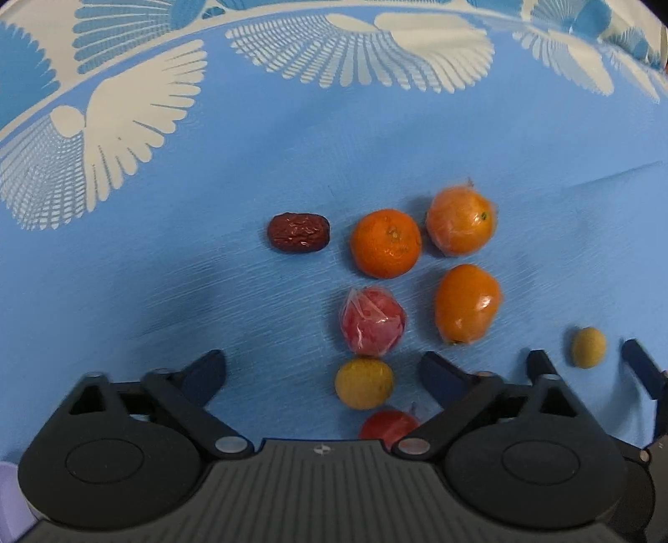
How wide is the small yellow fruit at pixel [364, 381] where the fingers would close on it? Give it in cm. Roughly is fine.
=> 3 cm
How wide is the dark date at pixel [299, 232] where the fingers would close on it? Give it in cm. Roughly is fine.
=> 2 cm
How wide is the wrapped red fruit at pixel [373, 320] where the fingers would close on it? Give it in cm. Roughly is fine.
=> 3 cm
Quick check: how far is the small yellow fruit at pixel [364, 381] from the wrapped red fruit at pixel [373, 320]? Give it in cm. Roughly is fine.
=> 3 cm
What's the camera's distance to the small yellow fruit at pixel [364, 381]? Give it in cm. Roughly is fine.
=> 14 cm
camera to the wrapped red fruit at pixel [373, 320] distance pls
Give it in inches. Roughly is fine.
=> 6 in
